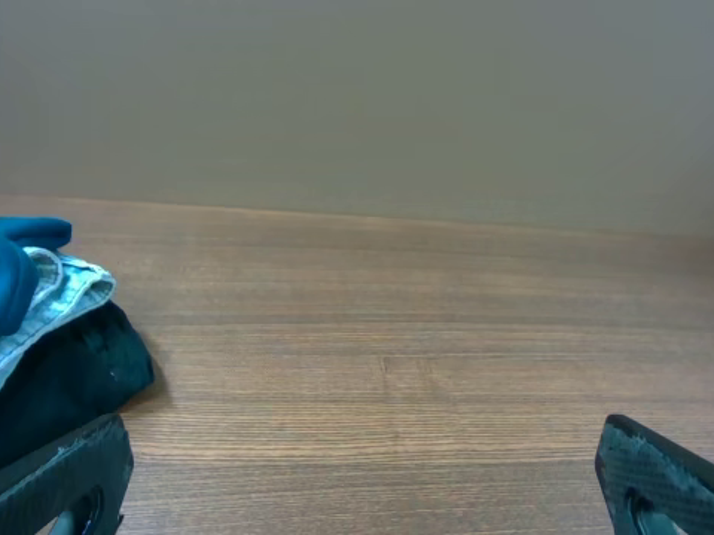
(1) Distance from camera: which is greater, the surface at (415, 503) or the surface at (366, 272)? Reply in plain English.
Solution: The surface at (366, 272).
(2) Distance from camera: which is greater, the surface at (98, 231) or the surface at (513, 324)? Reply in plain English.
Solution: The surface at (98, 231).
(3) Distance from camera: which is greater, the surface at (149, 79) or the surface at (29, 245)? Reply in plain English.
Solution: The surface at (149, 79).
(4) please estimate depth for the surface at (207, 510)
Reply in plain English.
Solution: The depth is 0.26 meters.
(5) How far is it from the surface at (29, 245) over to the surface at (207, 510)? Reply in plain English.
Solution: Just about 0.20 meters.
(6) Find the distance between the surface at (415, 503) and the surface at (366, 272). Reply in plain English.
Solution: ~0.26 meters
